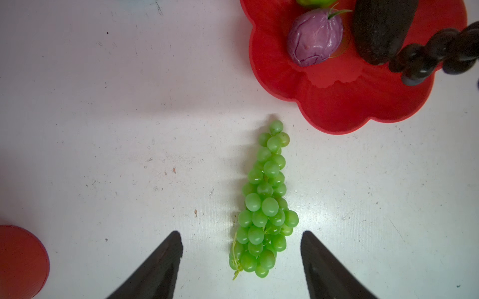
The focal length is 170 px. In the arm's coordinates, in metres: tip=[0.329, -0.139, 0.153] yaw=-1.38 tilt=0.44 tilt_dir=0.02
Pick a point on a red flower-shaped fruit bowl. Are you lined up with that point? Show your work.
Red flower-shaped fruit bowl: pixel (345, 91)
Where the gripper would land: (232, 181)
Gap right in the picture ≈ 0.154 m
Gap up in the picture ≈ 0.115 m
Picture right, in the arm's axes = (cos(yaw), sin(yaw)) = (cos(-1.38), sin(-1.38)) = (0.190, -0.982)
Picture up, in the arm's axes = (-sin(yaw), cos(yaw)) = (0.982, 0.190)
Move = gap right * picture right + gap up * picture up = 0.154 * (0.190, -0.982) + 0.115 * (0.982, 0.190) = (0.142, -0.129) m
Goal = tip + move = (0.329, -0.139) + (0.142, -0.129) = (0.471, -0.268) m
Distance to move = sqrt(0.142^2 + (-0.129)^2) = 0.192 m
Lined up (within 0.02 m)? 0.192 >= 0.02, so no
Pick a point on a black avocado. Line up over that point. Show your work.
Black avocado: pixel (381, 18)
Where the gripper would land: (232, 181)
Gap right in the picture ≈ 0.165 m
Gap up in the picture ≈ 0.180 m
Picture right, in the arm's axes = (cos(yaw), sin(yaw)) = (cos(-1.38), sin(-1.38)) = (0.190, -0.982)
Picture up, in the arm's axes = (-sin(yaw), cos(yaw)) = (0.982, 0.190)
Move = gap right * picture right + gap up * picture up = 0.165 * (0.190, -0.982) + 0.180 * (0.982, 0.190) = (0.208, -0.128) m
Goal = tip + move = (0.329, -0.139) + (0.208, -0.128) = (0.537, -0.267) m
Distance to move = sqrt(0.208^2 + (-0.128)^2) = 0.244 m
Lined up before the move (within 0.02 m)? 0.244 >= 0.02, so no
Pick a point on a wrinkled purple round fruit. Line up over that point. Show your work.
Wrinkled purple round fruit: pixel (315, 36)
Where the gripper would land: (232, 181)
Gap right in the picture ≈ 0.087 m
Gap up in the picture ≈ 0.157 m
Picture right, in the arm's axes = (cos(yaw), sin(yaw)) = (cos(-1.38), sin(-1.38)) = (0.190, -0.982)
Picture up, in the arm's axes = (-sin(yaw), cos(yaw)) = (0.982, 0.190)
Move = gap right * picture right + gap up * picture up = 0.087 * (0.190, -0.982) + 0.157 * (0.982, 0.190) = (0.171, -0.056) m
Goal = tip + move = (0.329, -0.139) + (0.171, -0.056) = (0.500, -0.195) m
Distance to move = sqrt(0.171^2 + (-0.056)^2) = 0.180 m
Lined up before the move (within 0.02 m)? 0.180 >= 0.02, so no
